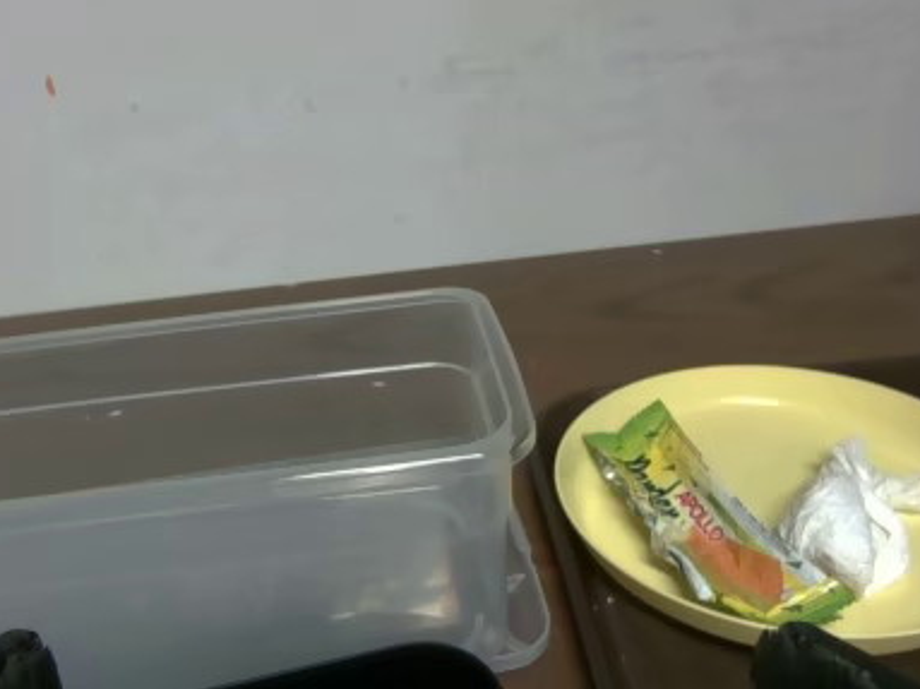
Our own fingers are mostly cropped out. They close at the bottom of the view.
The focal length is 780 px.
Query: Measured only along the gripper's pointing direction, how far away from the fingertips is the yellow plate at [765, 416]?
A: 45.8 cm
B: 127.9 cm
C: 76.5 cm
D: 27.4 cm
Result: D
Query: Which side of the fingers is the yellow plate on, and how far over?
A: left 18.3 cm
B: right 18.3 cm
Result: B
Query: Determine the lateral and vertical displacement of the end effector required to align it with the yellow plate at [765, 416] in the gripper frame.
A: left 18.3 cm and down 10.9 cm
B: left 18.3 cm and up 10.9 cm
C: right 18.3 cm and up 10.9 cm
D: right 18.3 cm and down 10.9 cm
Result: D
